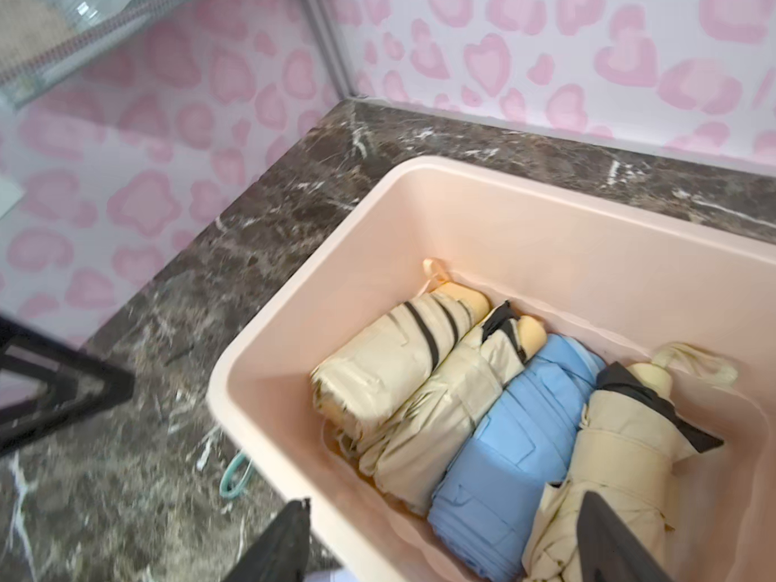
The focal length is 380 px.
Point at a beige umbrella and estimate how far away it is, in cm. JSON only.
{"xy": [409, 453], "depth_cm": 25.2}
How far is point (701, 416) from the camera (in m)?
0.261
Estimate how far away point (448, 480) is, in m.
0.257
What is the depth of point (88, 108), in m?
0.453
